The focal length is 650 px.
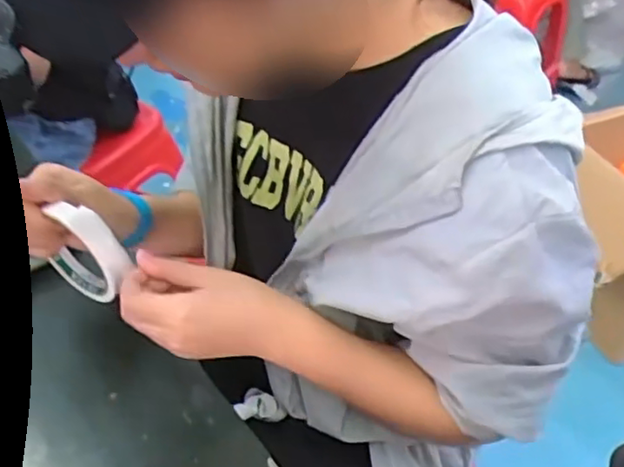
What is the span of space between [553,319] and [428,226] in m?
0.113

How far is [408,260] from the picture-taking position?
17.14 inches

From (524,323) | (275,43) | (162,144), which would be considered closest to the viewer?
(275,43)

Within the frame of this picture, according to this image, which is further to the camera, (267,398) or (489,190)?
(267,398)

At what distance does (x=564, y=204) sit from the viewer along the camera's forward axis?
41.8 centimetres

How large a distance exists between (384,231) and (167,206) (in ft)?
0.817

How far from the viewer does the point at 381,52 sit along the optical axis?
441mm

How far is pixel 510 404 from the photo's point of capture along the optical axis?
1.624 ft

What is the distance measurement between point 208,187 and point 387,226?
229 mm

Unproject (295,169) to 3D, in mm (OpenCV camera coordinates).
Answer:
(-15, -56, 566)

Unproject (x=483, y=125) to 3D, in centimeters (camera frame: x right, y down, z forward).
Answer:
(10.9, -6.9, 40.9)

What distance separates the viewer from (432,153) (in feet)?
1.388

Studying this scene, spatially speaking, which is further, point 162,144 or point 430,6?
point 162,144

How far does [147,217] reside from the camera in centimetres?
58.3

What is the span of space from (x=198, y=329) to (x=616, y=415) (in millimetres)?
1235

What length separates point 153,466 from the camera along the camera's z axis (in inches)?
18.65

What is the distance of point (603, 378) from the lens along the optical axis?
1.443 meters

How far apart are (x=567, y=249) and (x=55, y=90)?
0.892 meters

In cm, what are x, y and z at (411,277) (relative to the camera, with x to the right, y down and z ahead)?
(6.8, 3.0, 43.8)

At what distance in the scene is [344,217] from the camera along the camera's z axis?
1.524 feet

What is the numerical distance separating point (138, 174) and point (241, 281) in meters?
0.895

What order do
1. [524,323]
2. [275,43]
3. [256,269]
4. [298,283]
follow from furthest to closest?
[256,269]
[298,283]
[524,323]
[275,43]

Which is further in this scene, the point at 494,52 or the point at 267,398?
the point at 267,398
